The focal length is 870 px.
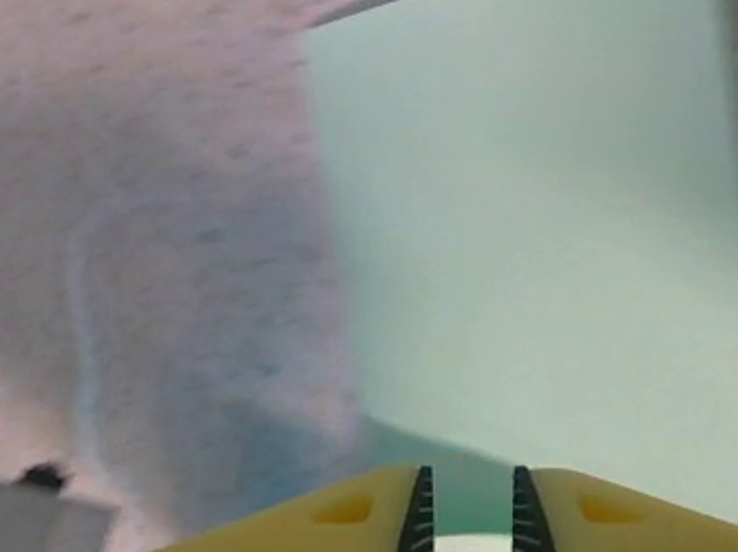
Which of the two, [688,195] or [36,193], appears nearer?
[688,195]

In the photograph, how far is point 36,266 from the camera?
330mm

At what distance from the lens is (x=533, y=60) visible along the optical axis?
14.1cm

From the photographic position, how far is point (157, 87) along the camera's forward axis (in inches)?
9.42

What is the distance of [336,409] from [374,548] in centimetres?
13.0

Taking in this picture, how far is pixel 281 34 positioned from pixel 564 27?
7.8 cm

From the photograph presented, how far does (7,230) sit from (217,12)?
175 millimetres

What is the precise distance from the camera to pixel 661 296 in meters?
0.131

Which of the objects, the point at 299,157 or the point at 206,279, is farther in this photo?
the point at 206,279

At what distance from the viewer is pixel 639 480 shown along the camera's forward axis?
0.464 ft

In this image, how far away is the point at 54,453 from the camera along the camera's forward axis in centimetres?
34.8

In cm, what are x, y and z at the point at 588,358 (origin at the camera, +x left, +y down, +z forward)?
(-3.7, 1.4, 14.5)

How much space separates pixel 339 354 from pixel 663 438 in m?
0.082

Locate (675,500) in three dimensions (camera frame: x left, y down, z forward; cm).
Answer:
(-4.9, 3.6, 13.7)

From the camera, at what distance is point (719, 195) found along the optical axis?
0.120 meters

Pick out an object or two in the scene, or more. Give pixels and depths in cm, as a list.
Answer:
- paper [560,224]: 14.4 cm

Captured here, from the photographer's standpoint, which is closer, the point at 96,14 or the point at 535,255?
the point at 535,255

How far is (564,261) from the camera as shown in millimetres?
144
